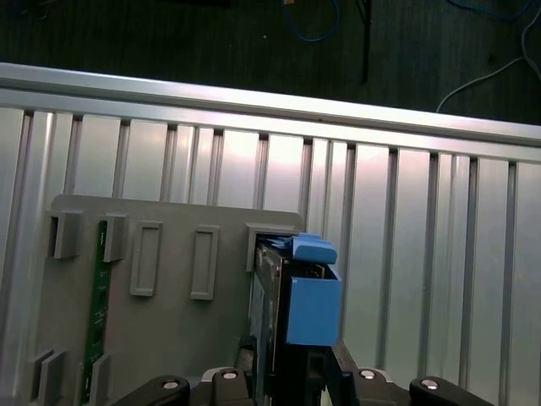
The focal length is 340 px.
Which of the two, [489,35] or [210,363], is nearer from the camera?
[210,363]

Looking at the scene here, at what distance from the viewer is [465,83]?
46.64 inches

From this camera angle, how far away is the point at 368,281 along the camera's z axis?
0.972 ft

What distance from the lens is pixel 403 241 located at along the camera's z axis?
301 millimetres

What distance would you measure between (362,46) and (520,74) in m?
0.60

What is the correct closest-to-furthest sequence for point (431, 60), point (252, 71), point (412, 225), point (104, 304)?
point (104, 304), point (412, 225), point (252, 71), point (431, 60)

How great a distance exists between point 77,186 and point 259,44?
1.01m

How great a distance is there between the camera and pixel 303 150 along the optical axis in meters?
0.30

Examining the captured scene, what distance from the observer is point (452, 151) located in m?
0.31

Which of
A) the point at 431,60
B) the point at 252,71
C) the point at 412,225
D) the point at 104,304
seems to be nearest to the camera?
the point at 104,304

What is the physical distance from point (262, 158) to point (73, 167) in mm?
159

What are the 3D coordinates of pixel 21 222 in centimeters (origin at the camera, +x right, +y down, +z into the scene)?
(-20.4, 1.3, 27.0)

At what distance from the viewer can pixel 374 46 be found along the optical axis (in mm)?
1164

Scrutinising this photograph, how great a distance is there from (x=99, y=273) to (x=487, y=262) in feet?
1.10

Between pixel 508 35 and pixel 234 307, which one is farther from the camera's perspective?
pixel 508 35

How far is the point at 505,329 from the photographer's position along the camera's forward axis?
30.6 cm

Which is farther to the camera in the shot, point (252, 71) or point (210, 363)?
point (252, 71)

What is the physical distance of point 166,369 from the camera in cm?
27.0

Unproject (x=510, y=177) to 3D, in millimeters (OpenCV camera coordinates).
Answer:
(230, -29, 317)

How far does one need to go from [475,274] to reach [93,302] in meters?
0.33

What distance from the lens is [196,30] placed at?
110.2 cm

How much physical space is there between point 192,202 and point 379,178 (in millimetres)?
167

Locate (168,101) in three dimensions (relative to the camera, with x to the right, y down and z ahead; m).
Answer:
(-0.089, -0.092, 0.290)
